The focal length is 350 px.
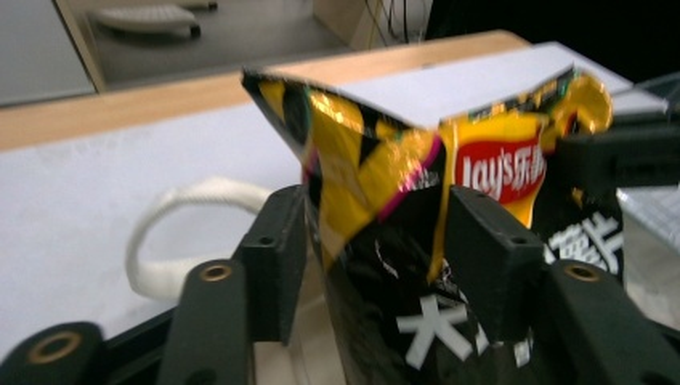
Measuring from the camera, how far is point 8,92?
108.1cm

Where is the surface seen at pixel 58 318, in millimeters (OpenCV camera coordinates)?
(-166, 74, 204)

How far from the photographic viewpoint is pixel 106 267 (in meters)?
0.23

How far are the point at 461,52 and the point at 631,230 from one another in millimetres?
369

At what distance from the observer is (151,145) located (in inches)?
12.19

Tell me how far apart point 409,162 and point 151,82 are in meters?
1.55

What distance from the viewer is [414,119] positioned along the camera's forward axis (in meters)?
0.38

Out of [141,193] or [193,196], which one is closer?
[193,196]

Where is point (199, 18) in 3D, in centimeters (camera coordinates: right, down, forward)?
(-73.2, -90.6, 179.7)

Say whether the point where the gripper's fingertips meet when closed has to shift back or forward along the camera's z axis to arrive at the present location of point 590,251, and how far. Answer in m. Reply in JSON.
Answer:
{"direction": "forward", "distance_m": 0.028}

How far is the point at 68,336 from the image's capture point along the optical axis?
5.4 centimetres

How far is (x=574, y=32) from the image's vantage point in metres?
1.06

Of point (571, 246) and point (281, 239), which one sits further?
point (571, 246)

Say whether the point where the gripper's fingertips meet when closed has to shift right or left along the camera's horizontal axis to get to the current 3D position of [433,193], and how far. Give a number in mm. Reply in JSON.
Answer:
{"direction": "right", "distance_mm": 20}

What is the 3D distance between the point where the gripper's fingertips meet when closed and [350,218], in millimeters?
7

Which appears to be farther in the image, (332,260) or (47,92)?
(47,92)

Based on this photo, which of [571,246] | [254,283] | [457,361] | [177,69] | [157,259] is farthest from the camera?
[177,69]

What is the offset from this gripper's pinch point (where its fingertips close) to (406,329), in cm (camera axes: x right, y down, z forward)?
(1.3, 3.9, 0.4)

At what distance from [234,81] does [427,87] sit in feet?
0.78

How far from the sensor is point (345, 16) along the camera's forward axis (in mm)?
1745

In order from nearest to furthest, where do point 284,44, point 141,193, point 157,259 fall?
point 157,259 → point 141,193 → point 284,44

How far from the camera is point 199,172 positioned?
0.29 m

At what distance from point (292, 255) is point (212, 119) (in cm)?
30.1

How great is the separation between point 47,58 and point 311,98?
1382 millimetres

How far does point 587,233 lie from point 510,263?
0.327 feet

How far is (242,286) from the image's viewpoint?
63mm

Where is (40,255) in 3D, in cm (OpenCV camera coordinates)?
(-19.8, 4.2, 22.8)
